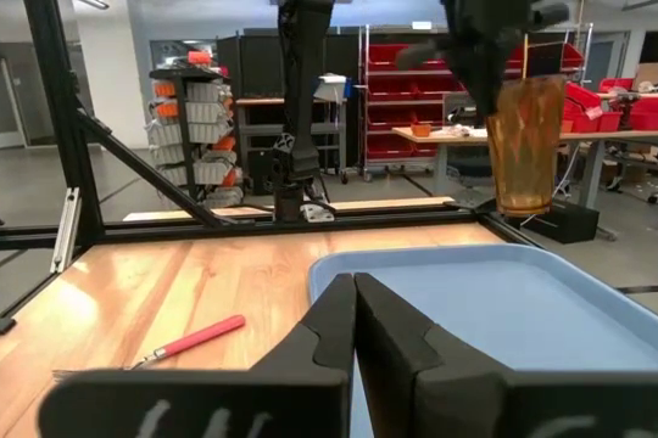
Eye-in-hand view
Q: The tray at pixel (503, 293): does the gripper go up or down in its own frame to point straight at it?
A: down
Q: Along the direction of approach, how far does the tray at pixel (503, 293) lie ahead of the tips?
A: about 0.327 m
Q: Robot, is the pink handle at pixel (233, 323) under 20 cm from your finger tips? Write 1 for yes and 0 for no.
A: 0
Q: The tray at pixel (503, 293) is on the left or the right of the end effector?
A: right
